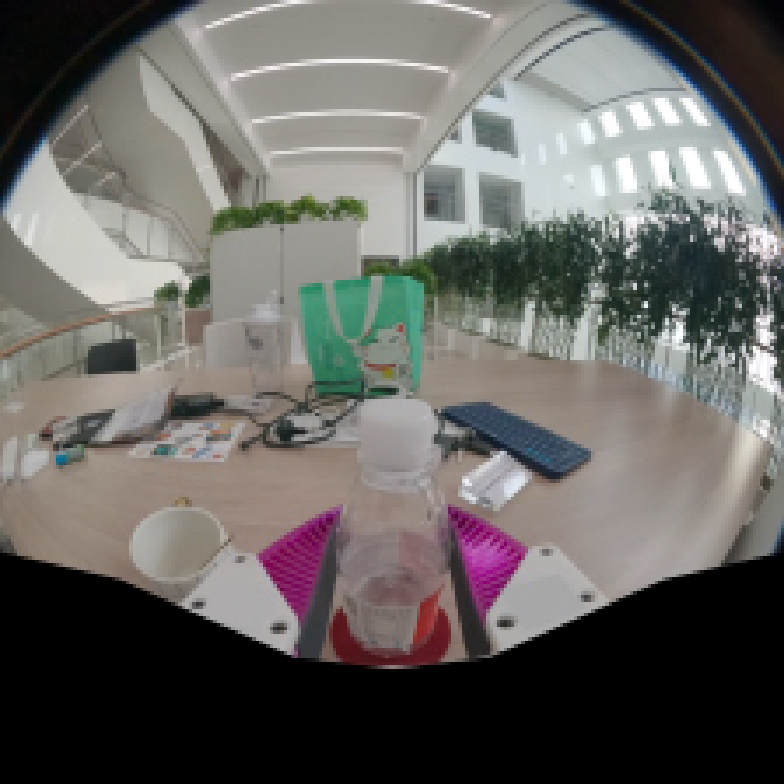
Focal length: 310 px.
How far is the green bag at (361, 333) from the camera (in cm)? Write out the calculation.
True size ≈ 22.3 cm
Opposite edges: (360, 281), (364, 386)
Size in pixels = √((364 - 360)² + (386 - 281)²) = 105 px
Distance from the camera = focal length × true size / size in pixels = 310 × 22.3 / 105 = 65.8 cm
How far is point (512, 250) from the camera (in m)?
2.982
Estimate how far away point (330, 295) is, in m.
0.608
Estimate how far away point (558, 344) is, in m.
2.697
